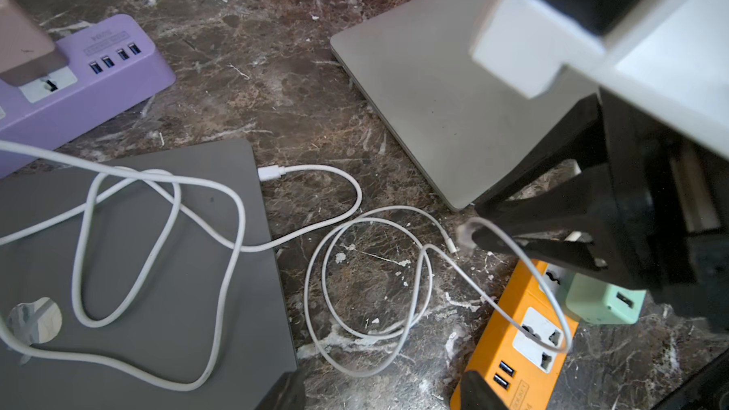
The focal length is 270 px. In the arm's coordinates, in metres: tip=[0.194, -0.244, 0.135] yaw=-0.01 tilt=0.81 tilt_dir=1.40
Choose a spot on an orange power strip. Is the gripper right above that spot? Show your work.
Orange power strip: at (518, 369)
Spot straight below the gripper: (352, 355)
Offset right in the image ≈ 0.119 m
Offset up in the image ≈ -0.009 m
Image right, in the arm's axes = (cos(yaw), sin(yaw)) = (cos(-0.01), sin(-0.01)) = (1.000, -0.010)
Image up, in the arm's axes = (-sin(yaw), cos(yaw)) = (0.010, 1.000)
Move = offset right * image right + offset up * image up = 0.119 * (1.000, -0.010) + (-0.009) * (0.010, 1.000) = (0.119, -0.010) m
Target = tip + move = (0.194, -0.244) + (0.119, -0.010) = (0.313, -0.254) m
Length of the move = sqrt(0.119^2 + (-0.010)^2) = 0.119 m
Lined up (within 0.02 m)? 0.119 >= 0.02, so no
